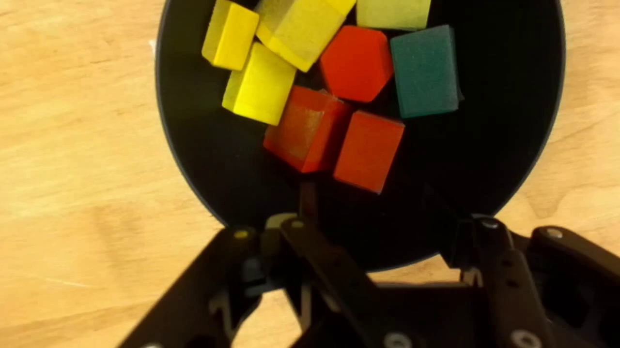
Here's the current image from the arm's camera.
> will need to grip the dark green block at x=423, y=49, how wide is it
about 28 mm
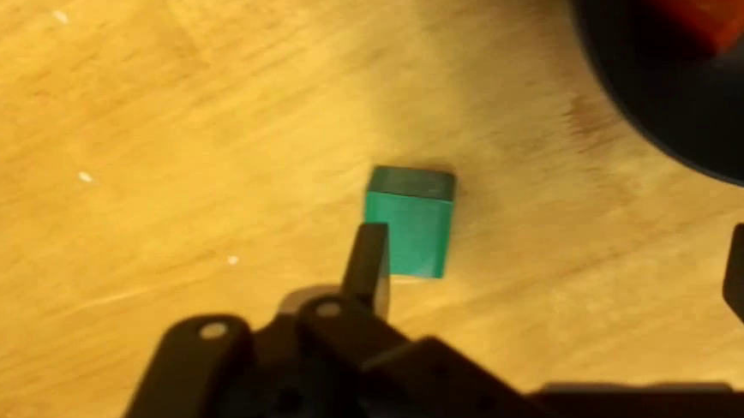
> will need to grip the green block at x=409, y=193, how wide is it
about 36 mm
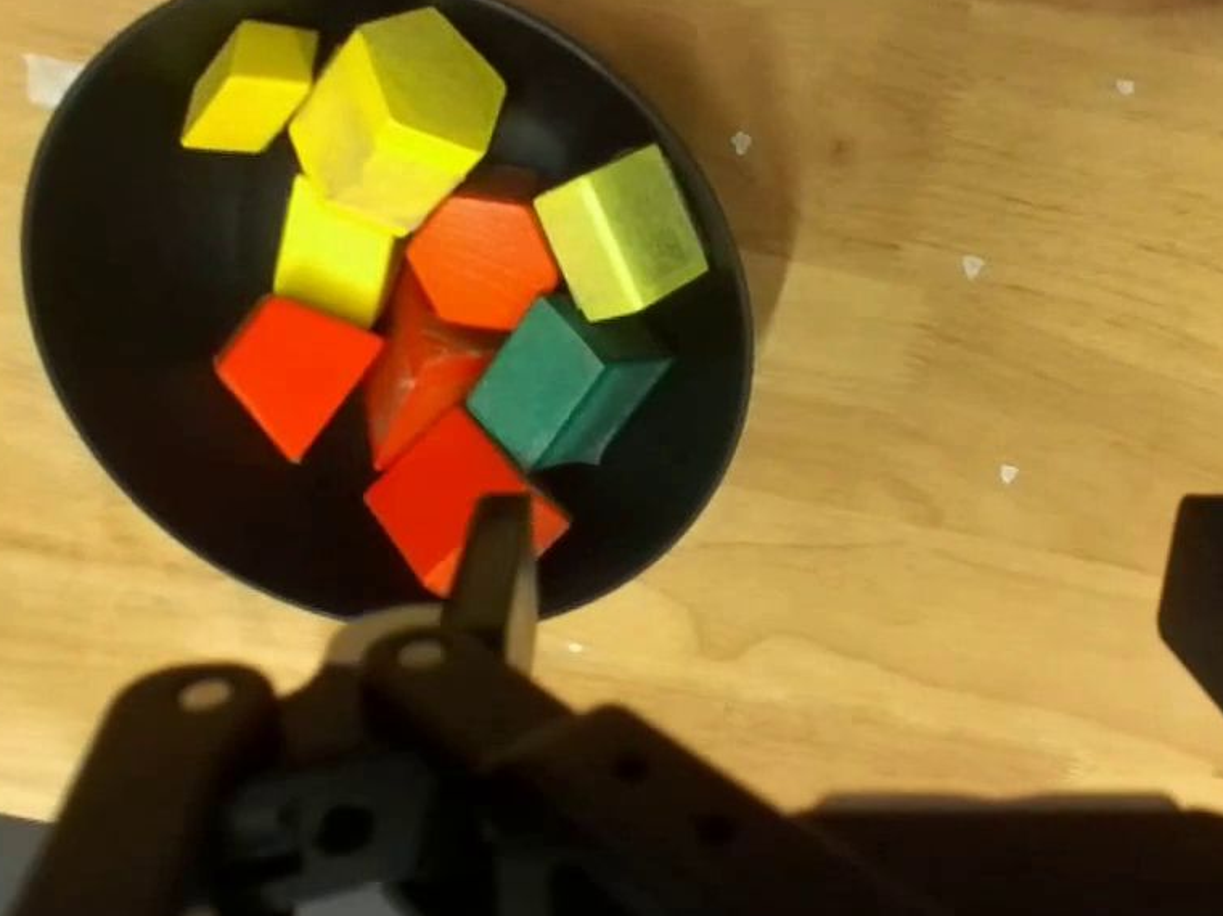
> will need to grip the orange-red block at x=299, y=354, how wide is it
about 32 mm
